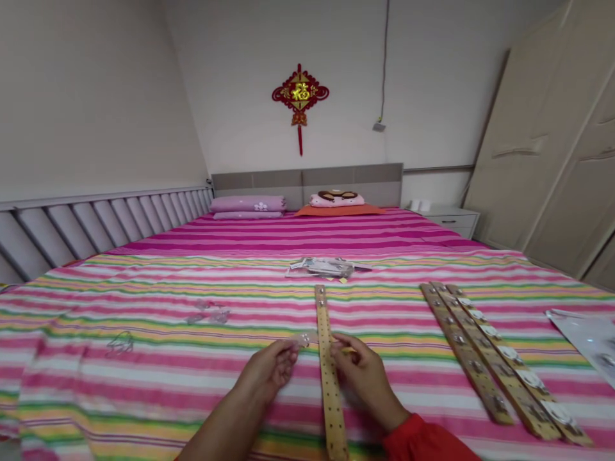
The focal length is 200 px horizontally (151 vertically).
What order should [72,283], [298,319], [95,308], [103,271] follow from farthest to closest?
[103,271]
[72,283]
[95,308]
[298,319]

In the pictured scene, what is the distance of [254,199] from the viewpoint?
1.854 meters

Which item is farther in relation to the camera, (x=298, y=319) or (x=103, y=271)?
(x=103, y=271)

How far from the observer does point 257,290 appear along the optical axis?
0.689m

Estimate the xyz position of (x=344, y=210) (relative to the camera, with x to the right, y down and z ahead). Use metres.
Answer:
(0.316, -0.228, 1.786)

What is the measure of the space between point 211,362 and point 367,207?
1711 mm

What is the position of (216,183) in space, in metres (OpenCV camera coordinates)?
(-1.085, -0.736, 2.327)

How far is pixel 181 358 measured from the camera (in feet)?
1.410

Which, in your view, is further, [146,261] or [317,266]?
[146,261]

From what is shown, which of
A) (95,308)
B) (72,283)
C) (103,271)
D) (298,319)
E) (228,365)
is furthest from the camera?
(103,271)

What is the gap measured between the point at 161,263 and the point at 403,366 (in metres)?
1.051

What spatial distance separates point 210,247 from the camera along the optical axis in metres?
1.165

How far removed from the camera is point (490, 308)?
0.583 meters

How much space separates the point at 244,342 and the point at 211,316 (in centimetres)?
15.3

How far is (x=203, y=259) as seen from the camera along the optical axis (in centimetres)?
96.7

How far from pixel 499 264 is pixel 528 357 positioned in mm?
526

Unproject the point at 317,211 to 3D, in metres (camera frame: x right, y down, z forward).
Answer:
(0.083, -0.229, 1.810)

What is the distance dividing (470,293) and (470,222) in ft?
6.744

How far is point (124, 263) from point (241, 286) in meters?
0.720

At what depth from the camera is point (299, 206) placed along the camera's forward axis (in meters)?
2.240

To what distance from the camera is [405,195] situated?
91.73 inches

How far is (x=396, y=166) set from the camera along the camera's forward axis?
2157mm

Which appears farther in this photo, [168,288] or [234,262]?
[234,262]
